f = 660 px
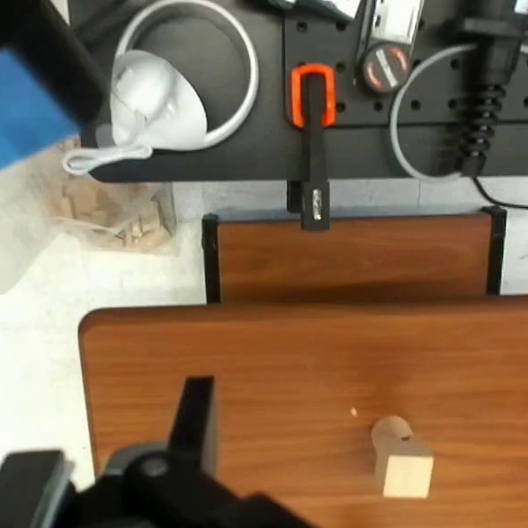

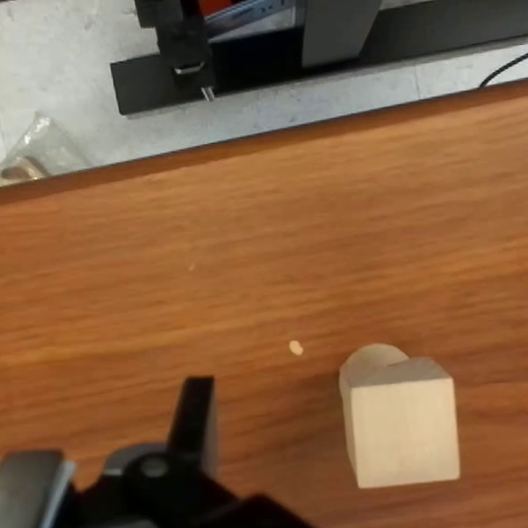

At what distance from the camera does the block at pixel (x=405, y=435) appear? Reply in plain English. Looking through the camera, the block at pixel (x=405, y=435) is about 21.1 cm away.
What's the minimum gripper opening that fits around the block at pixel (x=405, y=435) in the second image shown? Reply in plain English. The real width of the block at pixel (x=405, y=435) in the second image shown is roughly 3.6 cm.
